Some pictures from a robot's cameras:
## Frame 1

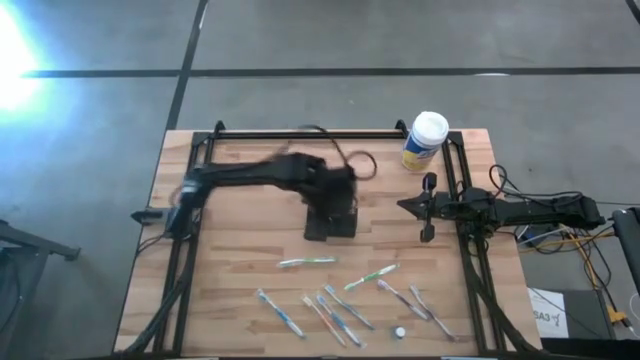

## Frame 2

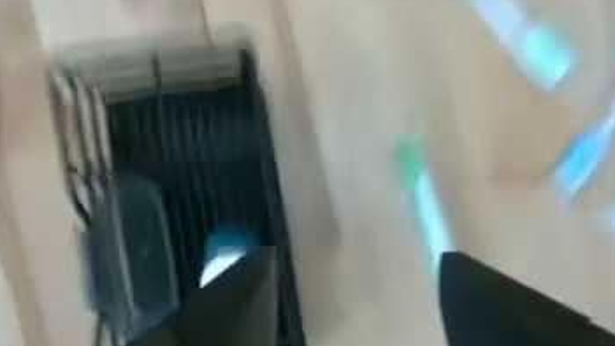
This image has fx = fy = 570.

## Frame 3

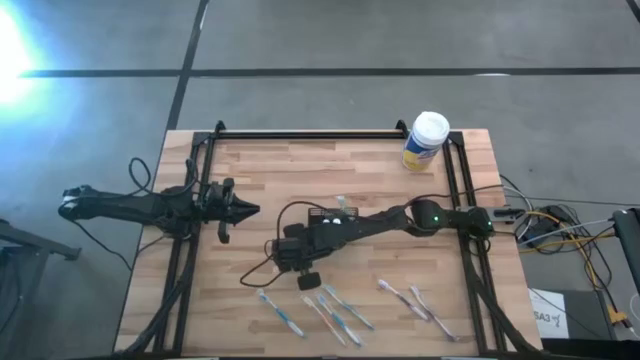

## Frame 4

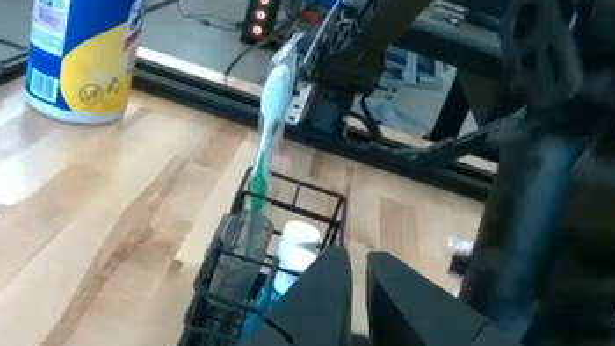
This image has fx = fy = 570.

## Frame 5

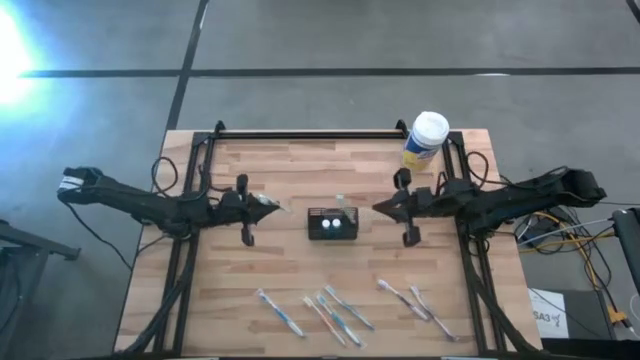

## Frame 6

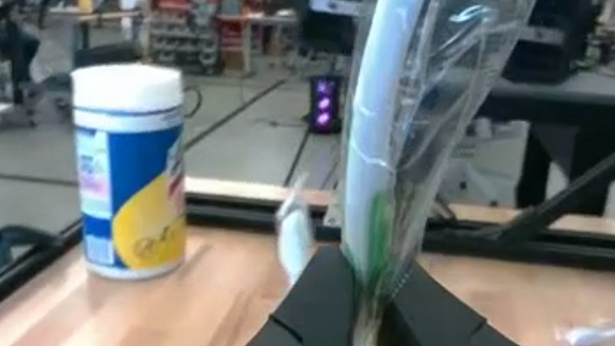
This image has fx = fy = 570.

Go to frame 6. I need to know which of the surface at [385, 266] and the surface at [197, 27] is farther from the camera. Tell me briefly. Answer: The surface at [197, 27], it's more distant.
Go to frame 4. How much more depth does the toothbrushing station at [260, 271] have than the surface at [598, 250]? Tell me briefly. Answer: by 15.6 cm
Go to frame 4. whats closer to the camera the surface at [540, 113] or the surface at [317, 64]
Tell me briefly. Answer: The surface at [540, 113] is nearer.
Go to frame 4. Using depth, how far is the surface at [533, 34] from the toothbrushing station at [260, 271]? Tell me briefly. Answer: My estimate is 20.1 cm.
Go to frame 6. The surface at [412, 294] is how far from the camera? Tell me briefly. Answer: Somewhere near 8.5 cm.
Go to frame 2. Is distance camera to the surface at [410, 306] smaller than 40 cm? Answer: Yep.
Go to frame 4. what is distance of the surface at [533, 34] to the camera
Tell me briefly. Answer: That's 23.6 cm.
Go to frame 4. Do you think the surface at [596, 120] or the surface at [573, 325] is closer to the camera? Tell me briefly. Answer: The surface at [573, 325] sits closer.
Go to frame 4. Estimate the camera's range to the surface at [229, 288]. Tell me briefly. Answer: That's 33.1 cm.
